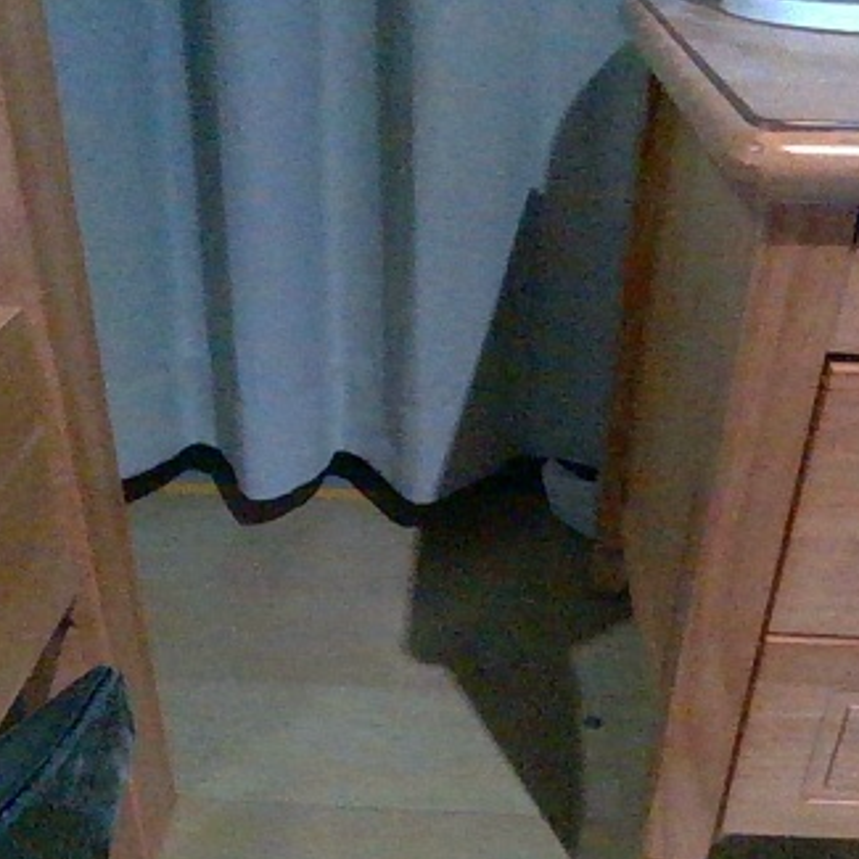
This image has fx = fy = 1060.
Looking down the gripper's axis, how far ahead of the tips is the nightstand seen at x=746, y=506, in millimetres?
320 millimetres.

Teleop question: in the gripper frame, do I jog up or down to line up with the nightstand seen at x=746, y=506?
Down.

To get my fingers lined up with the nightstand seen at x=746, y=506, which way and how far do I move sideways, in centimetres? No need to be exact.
12 centimetres right.

